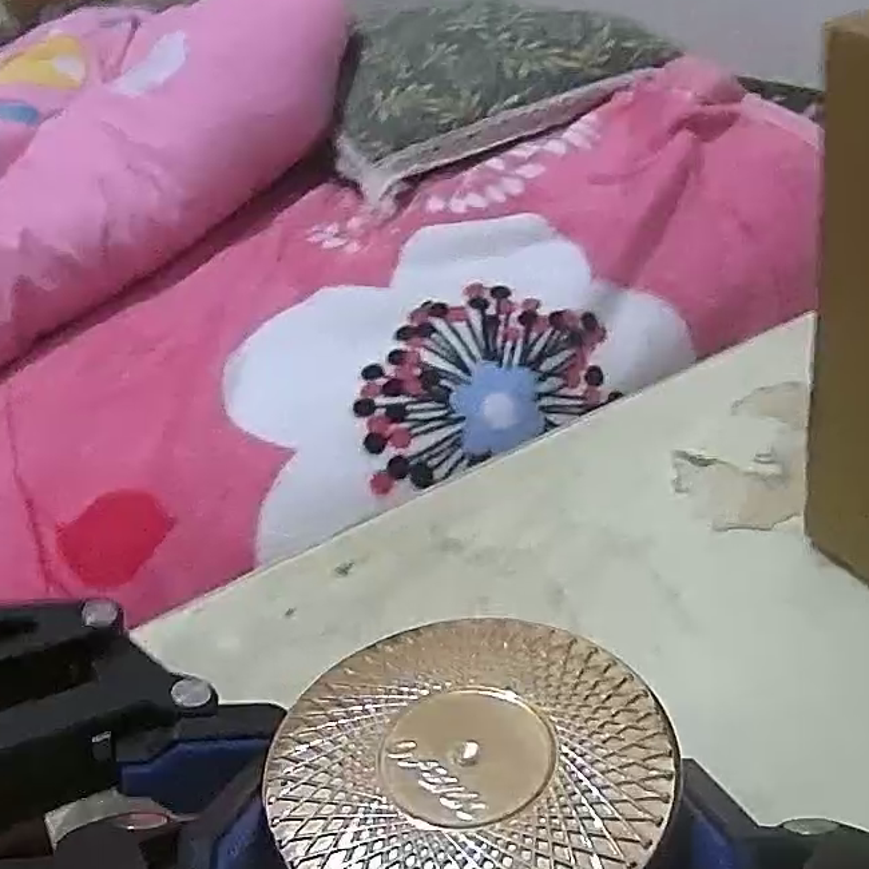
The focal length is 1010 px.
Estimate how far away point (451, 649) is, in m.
0.12
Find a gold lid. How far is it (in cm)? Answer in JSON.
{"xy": [471, 785], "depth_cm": 11.0}
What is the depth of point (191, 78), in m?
0.52
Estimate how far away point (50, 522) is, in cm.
36.2
